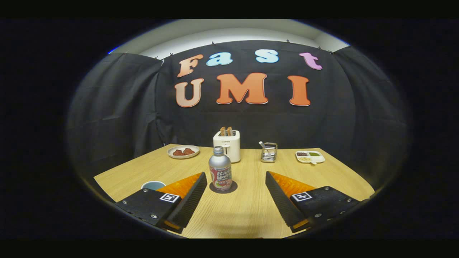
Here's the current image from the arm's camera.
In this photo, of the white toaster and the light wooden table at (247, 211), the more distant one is the white toaster.
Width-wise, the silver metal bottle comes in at 65 mm.
